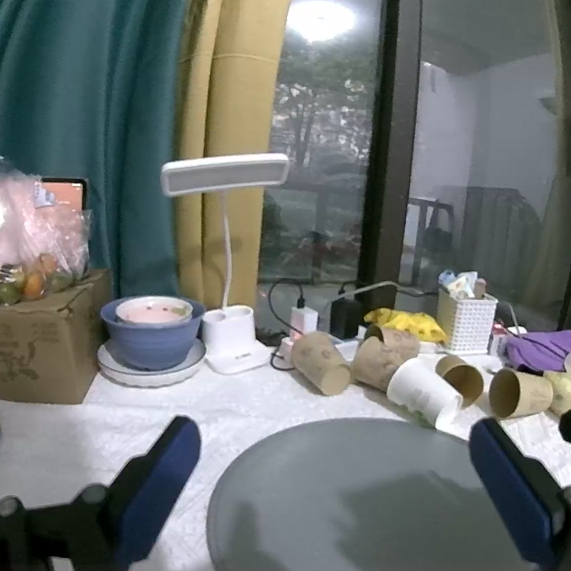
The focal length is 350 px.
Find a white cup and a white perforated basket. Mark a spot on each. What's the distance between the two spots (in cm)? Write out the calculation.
White cup: pixel (415, 385), depth ≈ 43.5 cm
White perforated basket: pixel (466, 321), depth ≈ 65.0 cm
Gap in the image plane ≈ 17.8 cm
Depth gap = 65.0 − 43.5 = 21.5 cm
Total distance = √(gap in the image plane² + depth gap²) = √(17.8² + 21.5²) = 27.9 cm
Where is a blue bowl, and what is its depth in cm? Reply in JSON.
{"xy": [151, 347], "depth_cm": 43.7}
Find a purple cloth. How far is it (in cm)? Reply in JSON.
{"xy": [542, 352], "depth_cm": 61.7}
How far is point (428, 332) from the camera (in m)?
0.66
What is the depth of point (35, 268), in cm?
34.4
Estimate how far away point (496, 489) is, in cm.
8.9
